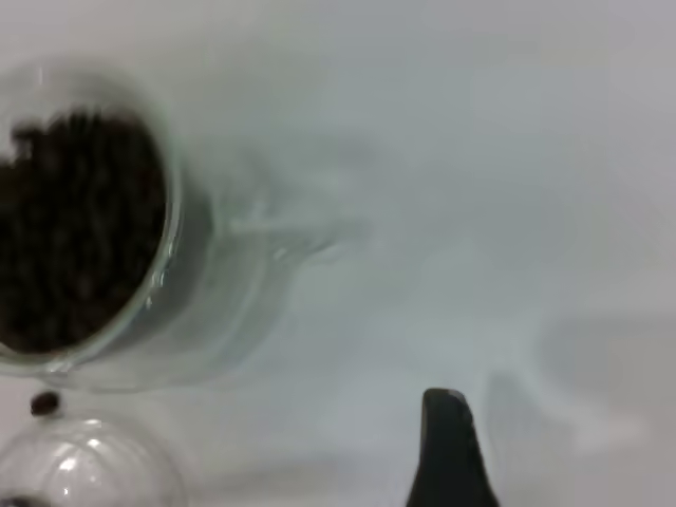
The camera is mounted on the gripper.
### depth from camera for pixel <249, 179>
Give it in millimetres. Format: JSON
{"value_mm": 260}

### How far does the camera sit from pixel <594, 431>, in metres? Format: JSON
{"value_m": 0.219}

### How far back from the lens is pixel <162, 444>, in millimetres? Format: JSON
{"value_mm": 255}

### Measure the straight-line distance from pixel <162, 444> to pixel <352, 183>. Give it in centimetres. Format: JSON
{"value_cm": 12.7}

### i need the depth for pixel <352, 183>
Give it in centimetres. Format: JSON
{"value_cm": 24.9}

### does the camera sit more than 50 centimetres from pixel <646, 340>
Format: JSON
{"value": false}

